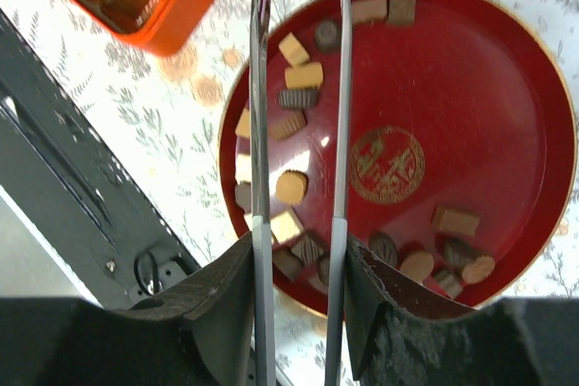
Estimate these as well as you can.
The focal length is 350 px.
To bring the tool in line with the red plate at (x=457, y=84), nudge it right.
Along the gripper's pointing direction, the chocolate at (x=299, y=98) lies ahead of the fingertips by 17 cm.
The red plate is at a depth of 30 cm.
